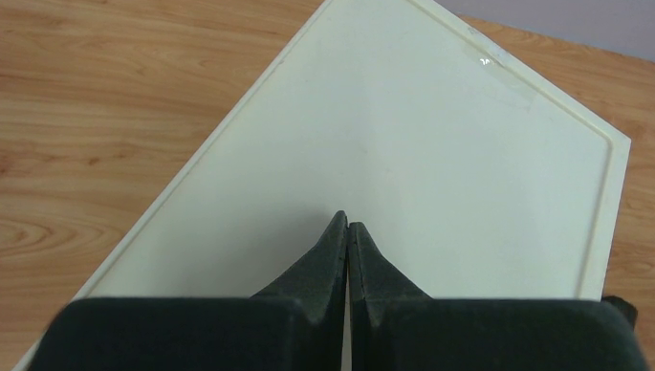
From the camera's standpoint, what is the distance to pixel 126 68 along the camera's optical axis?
0.41 m

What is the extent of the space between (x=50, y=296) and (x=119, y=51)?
9.09 inches

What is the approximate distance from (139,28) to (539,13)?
511 millimetres

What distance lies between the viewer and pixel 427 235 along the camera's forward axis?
0.16 meters

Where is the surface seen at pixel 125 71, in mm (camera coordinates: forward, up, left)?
(404, 110, 193)

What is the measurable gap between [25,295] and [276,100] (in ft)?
0.94

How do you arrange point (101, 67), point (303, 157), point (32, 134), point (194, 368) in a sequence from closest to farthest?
point (194, 368) < point (303, 157) < point (32, 134) < point (101, 67)

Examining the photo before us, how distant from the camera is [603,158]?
0.19 meters

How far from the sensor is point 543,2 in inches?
20.93

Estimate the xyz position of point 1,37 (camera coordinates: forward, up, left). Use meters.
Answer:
(0.384, 0.134, 0.294)

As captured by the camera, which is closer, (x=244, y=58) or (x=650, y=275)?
(x=244, y=58)

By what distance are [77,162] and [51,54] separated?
112 millimetres

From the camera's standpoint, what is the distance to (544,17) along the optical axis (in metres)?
0.56

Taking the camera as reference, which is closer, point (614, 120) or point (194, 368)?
point (194, 368)

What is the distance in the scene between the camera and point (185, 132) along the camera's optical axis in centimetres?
39.9

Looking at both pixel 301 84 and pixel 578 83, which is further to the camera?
pixel 578 83

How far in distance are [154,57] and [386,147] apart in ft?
1.10

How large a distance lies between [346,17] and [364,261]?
0.416 feet

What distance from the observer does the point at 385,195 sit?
16.3cm

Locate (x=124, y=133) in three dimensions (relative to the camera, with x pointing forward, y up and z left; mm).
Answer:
(384, 48, 184)

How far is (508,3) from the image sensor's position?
535mm

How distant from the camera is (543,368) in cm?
3.0

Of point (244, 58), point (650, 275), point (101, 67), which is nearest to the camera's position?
point (101, 67)
